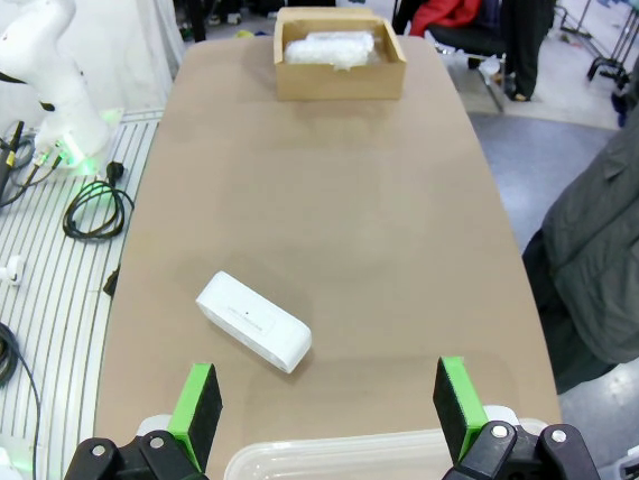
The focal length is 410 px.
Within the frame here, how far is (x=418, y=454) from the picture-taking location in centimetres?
37.4

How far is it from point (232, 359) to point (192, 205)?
25.7cm

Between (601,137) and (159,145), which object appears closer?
(159,145)

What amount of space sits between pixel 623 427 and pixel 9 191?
7.279 feet

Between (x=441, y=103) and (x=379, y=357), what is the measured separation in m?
0.536

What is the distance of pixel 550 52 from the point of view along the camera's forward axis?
2.788m

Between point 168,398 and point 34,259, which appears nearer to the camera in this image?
point 168,398

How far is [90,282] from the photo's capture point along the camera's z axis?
0.687 meters

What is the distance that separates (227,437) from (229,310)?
0.152 m

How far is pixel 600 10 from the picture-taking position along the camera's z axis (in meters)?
3.478

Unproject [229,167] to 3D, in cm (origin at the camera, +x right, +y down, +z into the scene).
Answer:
(-14.9, -12.0, 66.2)

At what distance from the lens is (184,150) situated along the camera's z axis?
68.6 cm

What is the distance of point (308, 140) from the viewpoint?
0.698 m

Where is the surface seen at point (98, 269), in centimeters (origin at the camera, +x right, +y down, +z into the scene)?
(-42.2, 5.3, 70.2)

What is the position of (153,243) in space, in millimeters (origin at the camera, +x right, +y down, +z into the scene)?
(-248, 4, 576)

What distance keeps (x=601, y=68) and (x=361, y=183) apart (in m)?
3.332

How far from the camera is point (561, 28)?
3083mm

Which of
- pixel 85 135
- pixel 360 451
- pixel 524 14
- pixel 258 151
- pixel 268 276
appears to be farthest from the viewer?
pixel 524 14

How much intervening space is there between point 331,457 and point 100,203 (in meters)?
0.706

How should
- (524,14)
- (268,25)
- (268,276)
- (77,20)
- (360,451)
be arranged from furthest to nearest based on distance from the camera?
(268,25)
(524,14)
(77,20)
(268,276)
(360,451)

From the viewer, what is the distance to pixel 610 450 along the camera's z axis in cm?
115.0

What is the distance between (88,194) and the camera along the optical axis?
788 mm
